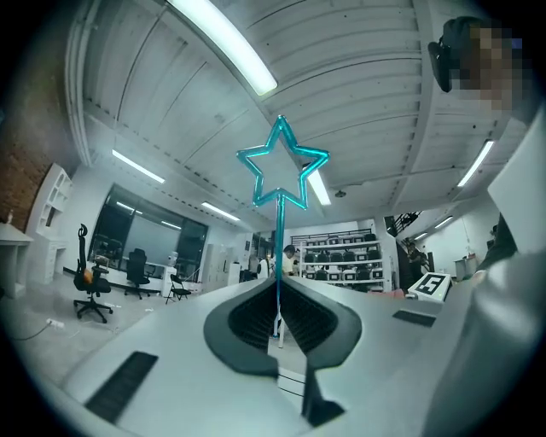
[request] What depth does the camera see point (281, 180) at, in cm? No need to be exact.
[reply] 257
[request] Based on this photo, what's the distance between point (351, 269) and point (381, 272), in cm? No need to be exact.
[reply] 73
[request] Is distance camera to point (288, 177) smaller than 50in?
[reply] No.
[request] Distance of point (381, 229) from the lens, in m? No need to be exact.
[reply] 2.84
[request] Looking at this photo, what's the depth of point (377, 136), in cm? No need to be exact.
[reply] 138
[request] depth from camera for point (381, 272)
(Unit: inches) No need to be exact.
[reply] 91
